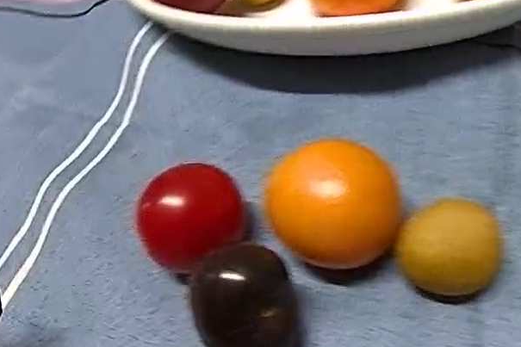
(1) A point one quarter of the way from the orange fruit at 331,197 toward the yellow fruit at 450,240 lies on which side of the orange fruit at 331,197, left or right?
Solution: Right
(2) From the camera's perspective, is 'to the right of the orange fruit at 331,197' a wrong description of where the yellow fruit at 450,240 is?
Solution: No
